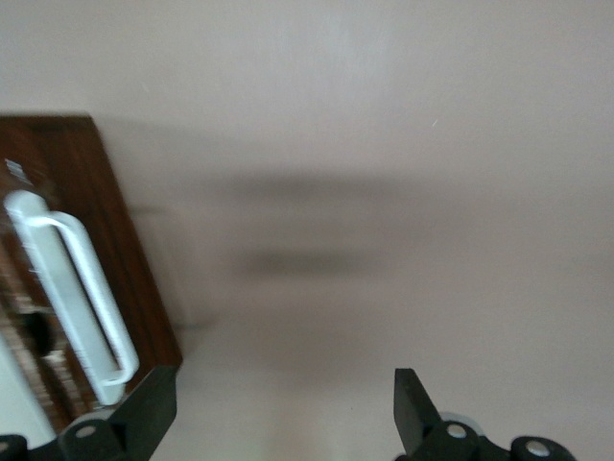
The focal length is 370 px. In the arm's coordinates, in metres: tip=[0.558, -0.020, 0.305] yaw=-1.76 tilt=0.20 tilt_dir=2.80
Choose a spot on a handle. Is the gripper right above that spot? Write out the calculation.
Handle: pixel (78, 299)
Spot straight below the gripper: (305, 188)
Gap right in the picture ≈ -0.209 m
Gap up in the picture ≈ -0.068 m
Picture right, in the arm's axes = (cos(yaw), sin(yaw)) = (cos(-1.76), sin(-1.76)) = (-0.188, -0.982)
Picture up, in the arm's axes = (-sin(yaw), cos(yaw)) = (0.982, -0.188)
Move = gap right · picture right + gap up · picture up = -0.209 · (-0.188, -0.982) + (-0.068) · (0.982, -0.188) = (-0.027, 0.218) m
New position = tip + move = (0.558, -0.020) + (-0.027, 0.218) = (0.531, 0.198) m
Length of the move = √((-0.027)² + 0.218²) = 0.220 m
Lined up (within 0.02 m)? 0.220 ≥ 0.02, so no
